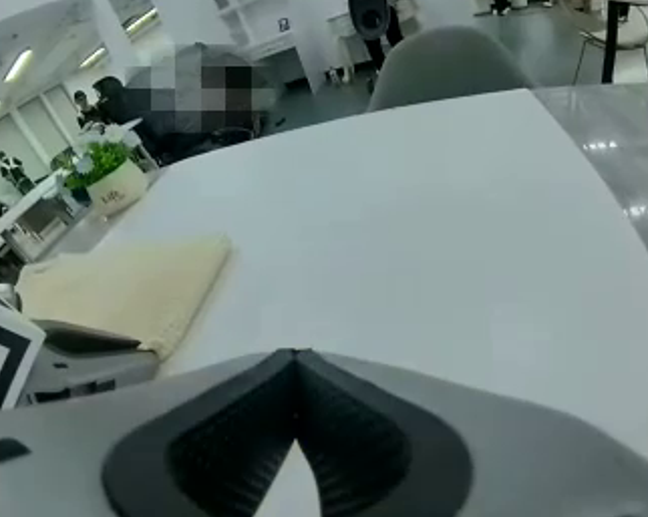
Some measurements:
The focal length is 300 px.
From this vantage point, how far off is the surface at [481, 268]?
219 mm
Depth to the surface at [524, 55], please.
2301 mm
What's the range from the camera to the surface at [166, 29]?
3319 mm
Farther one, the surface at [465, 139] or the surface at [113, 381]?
The surface at [465, 139]
